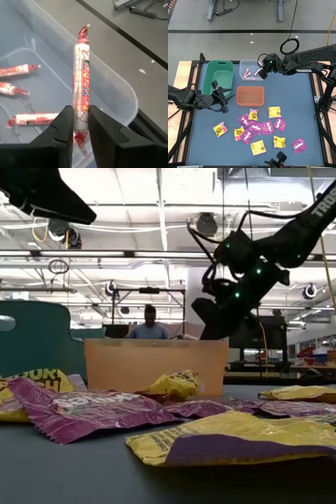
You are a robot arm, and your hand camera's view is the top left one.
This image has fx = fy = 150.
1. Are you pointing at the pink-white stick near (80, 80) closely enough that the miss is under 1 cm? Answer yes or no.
no
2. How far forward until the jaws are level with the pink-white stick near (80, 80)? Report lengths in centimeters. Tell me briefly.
Close to 0.5 cm.
